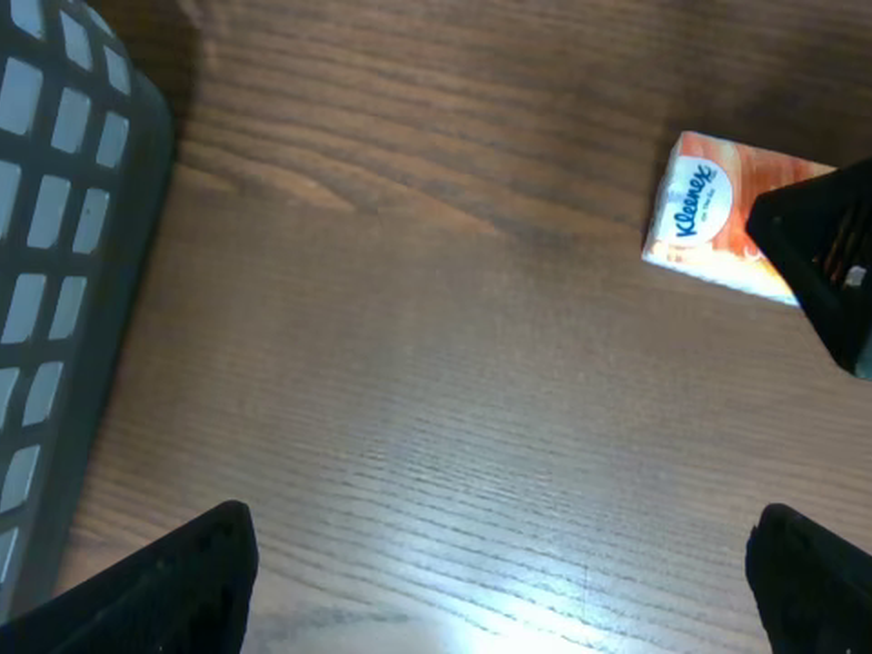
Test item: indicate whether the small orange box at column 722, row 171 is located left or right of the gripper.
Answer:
Right.
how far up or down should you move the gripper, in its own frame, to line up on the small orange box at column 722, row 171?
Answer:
Up: 2.6 centimeters.
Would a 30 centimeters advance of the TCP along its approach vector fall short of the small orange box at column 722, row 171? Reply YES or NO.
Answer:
NO.
